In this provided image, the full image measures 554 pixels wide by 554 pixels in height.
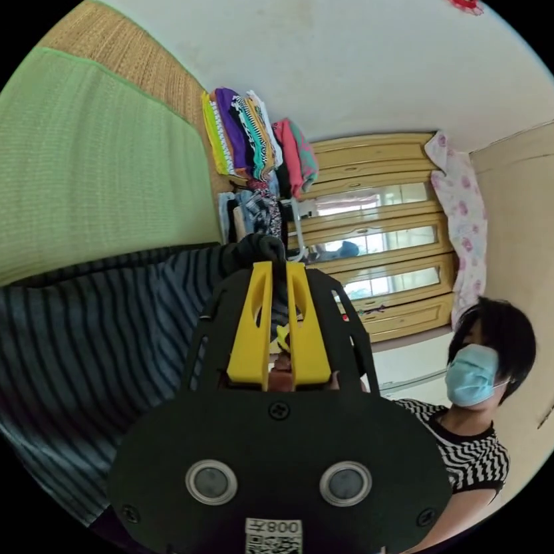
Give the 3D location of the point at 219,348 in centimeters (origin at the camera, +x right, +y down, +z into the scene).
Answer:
(-2.4, 2.9, 7.2)

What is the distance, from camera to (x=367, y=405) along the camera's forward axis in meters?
0.047

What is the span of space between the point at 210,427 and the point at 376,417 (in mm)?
51

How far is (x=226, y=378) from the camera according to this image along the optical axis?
6.5 cm

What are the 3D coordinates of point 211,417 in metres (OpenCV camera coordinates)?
(-0.020, 0.043, 0.045)

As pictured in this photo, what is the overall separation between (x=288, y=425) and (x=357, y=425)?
0.068ft

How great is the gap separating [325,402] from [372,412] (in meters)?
0.016

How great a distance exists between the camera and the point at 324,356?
0.228 feet

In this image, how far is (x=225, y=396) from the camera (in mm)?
52

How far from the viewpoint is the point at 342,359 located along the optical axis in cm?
6.8

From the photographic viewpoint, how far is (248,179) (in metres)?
0.670

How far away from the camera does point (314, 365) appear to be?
67 mm

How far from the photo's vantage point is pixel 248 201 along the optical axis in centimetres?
58.9

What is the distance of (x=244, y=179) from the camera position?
2.144 ft

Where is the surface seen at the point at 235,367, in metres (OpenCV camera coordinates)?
(-0.016, 0.035, 0.066)
